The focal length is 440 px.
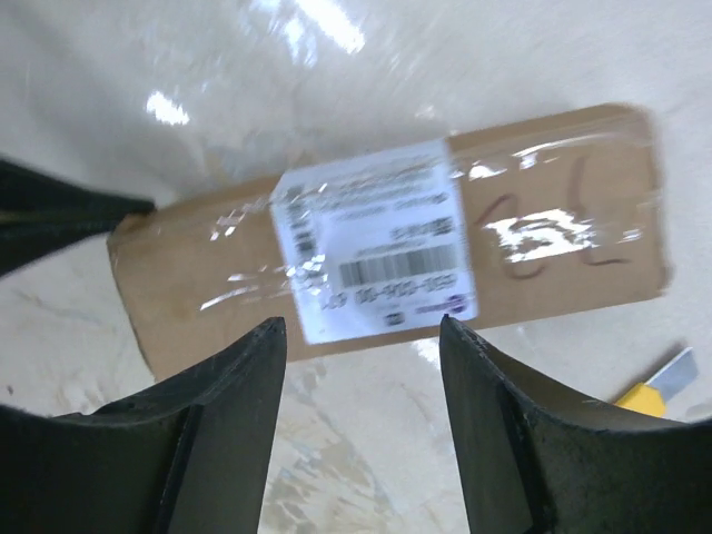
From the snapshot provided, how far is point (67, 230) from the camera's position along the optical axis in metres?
0.177

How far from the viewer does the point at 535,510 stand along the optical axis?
0.227 ft

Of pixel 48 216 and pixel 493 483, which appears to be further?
pixel 48 216

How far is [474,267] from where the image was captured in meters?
0.179

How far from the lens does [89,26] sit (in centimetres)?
23.9

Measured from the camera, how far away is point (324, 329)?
19.6 centimetres

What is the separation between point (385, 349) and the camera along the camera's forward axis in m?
0.274

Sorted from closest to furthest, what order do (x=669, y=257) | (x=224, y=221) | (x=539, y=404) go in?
(x=539, y=404)
(x=224, y=221)
(x=669, y=257)

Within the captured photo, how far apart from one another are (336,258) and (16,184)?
0.398ft

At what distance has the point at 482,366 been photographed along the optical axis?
0.098 meters

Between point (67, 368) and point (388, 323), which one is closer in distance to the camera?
point (388, 323)

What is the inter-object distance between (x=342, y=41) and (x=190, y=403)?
20.8 cm

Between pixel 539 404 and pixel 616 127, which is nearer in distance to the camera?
pixel 539 404

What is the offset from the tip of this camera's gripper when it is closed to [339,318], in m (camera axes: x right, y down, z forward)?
(-0.010, 0.002, 0.044)

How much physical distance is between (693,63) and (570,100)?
0.058m

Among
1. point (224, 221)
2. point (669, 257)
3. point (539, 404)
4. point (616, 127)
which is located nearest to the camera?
point (539, 404)

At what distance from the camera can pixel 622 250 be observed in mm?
172

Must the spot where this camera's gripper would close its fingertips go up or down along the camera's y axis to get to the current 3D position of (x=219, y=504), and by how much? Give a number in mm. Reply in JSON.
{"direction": "down", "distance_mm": 26}

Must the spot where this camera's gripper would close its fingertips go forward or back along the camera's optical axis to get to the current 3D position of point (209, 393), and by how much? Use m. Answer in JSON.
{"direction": "back", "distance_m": 0.066}

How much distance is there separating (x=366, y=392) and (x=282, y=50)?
20.7 cm

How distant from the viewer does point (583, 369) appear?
26.2 centimetres

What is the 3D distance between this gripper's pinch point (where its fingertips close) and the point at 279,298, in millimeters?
58

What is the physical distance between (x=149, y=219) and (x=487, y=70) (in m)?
0.183

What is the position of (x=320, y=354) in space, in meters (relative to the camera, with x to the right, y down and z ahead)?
(-0.020, 0.037, 0.200)

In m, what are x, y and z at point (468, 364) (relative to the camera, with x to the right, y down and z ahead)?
(0.025, 0.022, 0.104)

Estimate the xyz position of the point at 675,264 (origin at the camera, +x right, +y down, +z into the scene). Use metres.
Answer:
(0.171, -0.005, 0.238)

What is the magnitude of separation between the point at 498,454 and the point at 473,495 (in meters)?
0.028
